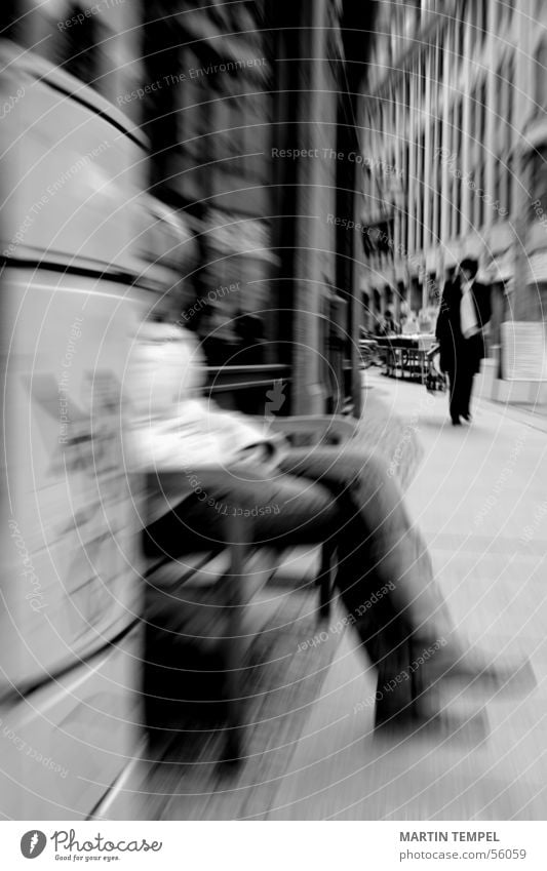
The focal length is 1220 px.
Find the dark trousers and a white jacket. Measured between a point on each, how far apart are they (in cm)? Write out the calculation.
Dark trousers: at (318, 517), depth ≈ 273.9 cm
White jacket: at (179, 411), depth ≈ 257.6 cm
Difference across the image ≈ 38.0 cm
Depth difference = 273.9 - 257.6 = 16.3 cm
Distance = √(difference across the image² + depth difference²) = √(38.0² + 16.3²) = 41.3 cm
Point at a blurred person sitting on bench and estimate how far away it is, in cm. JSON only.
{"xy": [298, 518], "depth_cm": 275.0}
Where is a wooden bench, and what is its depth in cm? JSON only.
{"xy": [233, 582], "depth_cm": 270.7}
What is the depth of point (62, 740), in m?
2.481
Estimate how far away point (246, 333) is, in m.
2.769
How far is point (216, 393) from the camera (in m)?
2.674
